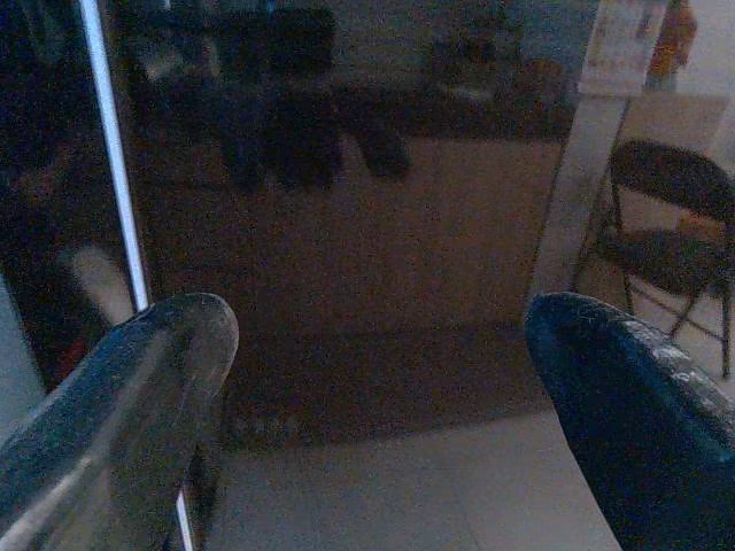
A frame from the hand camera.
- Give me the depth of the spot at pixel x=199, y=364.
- Approx. 8 centimetres.
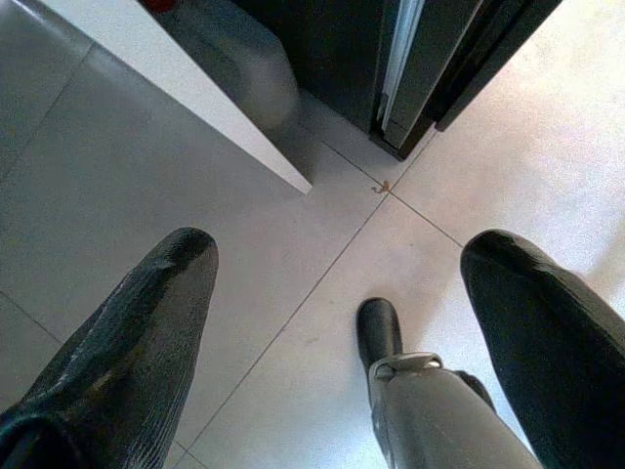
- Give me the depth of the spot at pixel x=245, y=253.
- Approx. 66 centimetres.
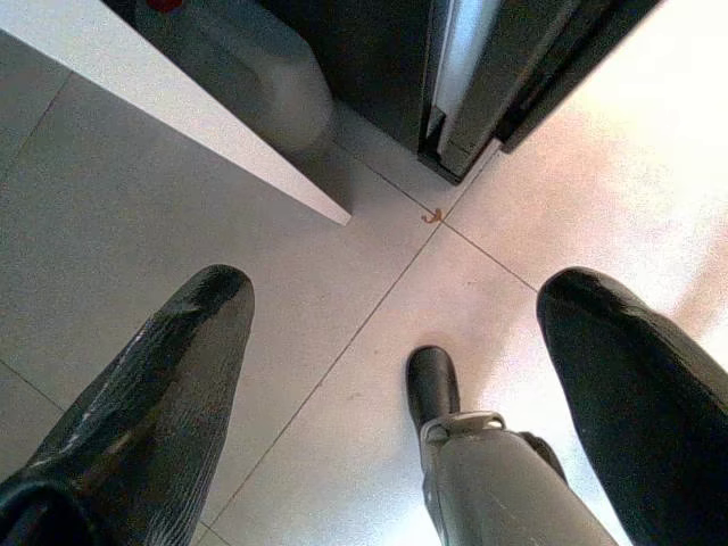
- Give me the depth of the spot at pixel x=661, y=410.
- Approx. 7 centimetres.
